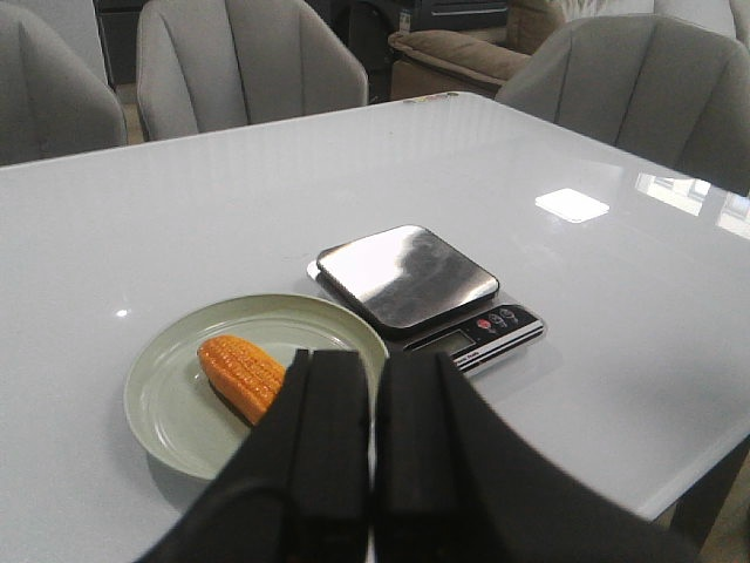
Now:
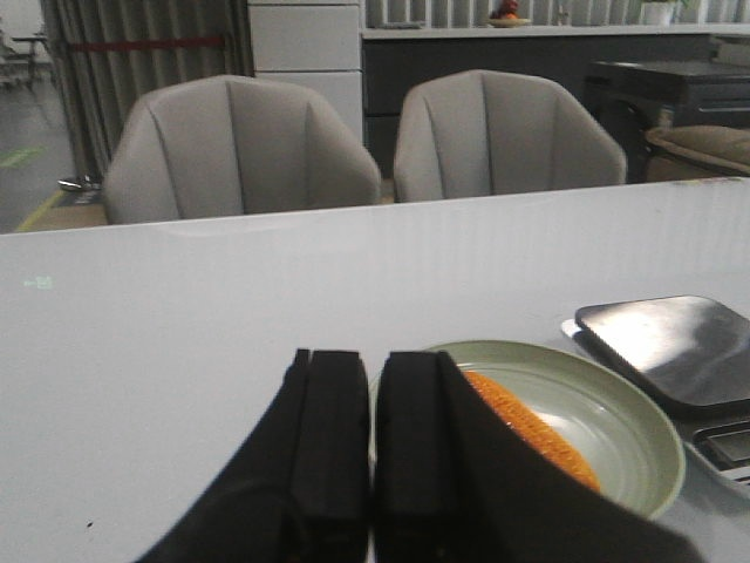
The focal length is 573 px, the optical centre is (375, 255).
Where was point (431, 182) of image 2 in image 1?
[182, 108]
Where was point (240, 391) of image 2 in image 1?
out of view
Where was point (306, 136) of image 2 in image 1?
[22, 64]
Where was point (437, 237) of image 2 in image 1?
[191, 181]
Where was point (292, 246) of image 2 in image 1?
[26, 209]
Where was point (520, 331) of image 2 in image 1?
[274, 275]
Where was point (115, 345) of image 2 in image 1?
out of view
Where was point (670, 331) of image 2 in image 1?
[388, 262]
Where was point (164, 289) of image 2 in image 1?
out of view
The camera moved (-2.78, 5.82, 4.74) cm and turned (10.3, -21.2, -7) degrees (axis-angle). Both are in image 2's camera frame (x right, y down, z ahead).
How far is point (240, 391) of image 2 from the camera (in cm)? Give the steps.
Same point in image 1: out of view, so can't triangulate
Estimated depth ~ 45.5 cm
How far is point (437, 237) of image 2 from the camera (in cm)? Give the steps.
Same point in image 1: (191, 181)
Lens distortion: small
Corrected for the turn = (191, 181) rotated by (-10.3, 21.2, 7) degrees = (413, 278)
Parallax in y = 278 - 237 = 41 px
Pixels from centre = 278 - 255 = 23 px
Depth = (focal length * move down - pixels from centre * move ahead) / parallax = (573 * 5.82 - 23 * 4.74) / 41 = (3334.86 - 109.02) / 41 = 3225.84 / 41 = 78.7 cm
